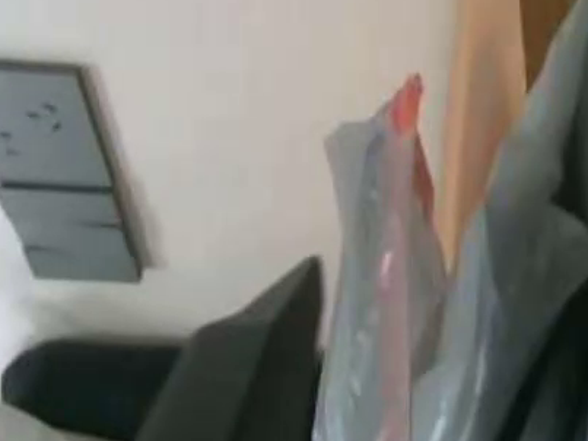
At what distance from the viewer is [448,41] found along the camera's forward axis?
421mm

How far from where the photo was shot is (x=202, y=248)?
1.878 feet

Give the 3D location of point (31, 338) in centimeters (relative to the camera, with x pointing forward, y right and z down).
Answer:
(67.2, -21.9, 7.5)

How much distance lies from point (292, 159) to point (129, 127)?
0.350 feet

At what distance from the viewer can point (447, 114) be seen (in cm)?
43.2

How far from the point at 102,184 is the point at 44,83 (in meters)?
0.07

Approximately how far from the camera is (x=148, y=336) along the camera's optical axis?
0.65 m

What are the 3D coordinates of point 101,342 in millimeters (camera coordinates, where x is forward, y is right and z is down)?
(667, -161, 79)

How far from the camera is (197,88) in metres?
0.47

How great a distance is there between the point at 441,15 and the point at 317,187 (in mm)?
145

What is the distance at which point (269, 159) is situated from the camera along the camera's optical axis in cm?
50.5

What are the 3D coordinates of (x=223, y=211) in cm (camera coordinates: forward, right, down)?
(54.3, -4.8, -0.6)

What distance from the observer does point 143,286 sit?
612mm

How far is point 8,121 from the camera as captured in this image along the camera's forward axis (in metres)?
0.51

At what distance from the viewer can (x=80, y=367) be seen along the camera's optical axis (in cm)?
67.8
